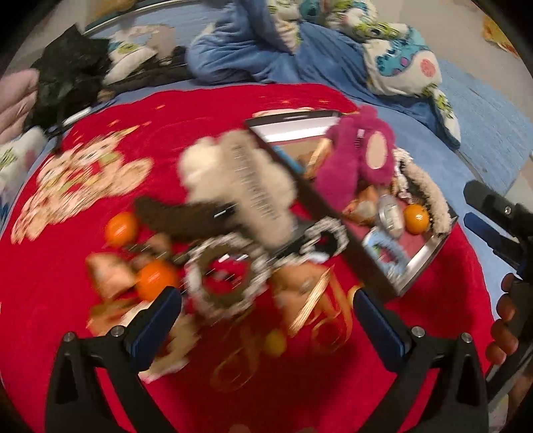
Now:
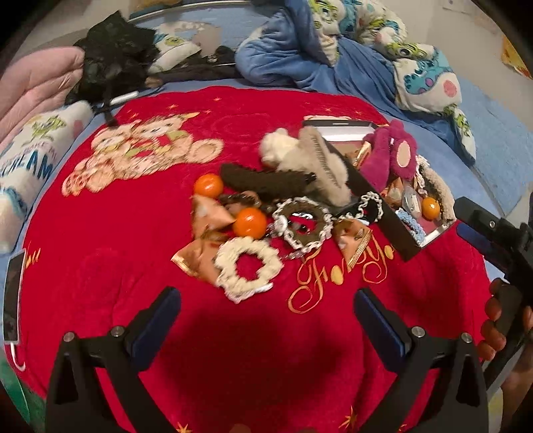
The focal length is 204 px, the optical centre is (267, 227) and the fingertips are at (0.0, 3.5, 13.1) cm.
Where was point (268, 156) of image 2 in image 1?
[185, 180]
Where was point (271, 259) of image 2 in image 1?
[182, 331]
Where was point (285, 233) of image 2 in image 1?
[199, 294]
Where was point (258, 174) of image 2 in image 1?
[165, 211]
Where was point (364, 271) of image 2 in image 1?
[315, 334]
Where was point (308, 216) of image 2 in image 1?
[244, 255]
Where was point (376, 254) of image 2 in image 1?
[335, 305]
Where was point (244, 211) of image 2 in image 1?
[148, 267]
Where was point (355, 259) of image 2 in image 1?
[302, 319]
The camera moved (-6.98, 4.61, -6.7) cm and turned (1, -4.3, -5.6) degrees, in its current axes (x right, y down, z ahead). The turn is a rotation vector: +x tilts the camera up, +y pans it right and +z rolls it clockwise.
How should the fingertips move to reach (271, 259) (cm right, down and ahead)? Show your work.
Same point in image 1: (182, 331)
Lens distortion: too large to triangulate
Depth by eye ≈ 20.3 cm
Right of the camera = (x - centre x) × depth / focal length = (271 - 267) × 20.3 / 204 = 0.4 cm
Down from the camera = (y - centre y) × depth / focal length = (259 - 227) × 20.3 / 204 = 3.2 cm
From the fingertips = (right, down, depth) - fingertips = (0.4, 3.2, 20.3) - (0.0, 3.5, 13.1) = (0.4, -0.3, 7.2) cm
If I closed now, would that point be between the fingertips? no
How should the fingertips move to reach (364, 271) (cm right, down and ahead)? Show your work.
Same point in image 1: (315, 334)
Lens distortion: too large to triangulate
Depth by eye ≈ 21.6 cm
Right of the camera ≈ 11.4 cm
Down from the camera ≈ 5.1 cm
From the fingertips = (right, down, depth) - fingertips = (11.4, 5.1, 21.6) - (0.0, 3.5, 13.1) = (11.4, 1.6, 8.5) cm
If I closed now, would that point be between the fingertips? no
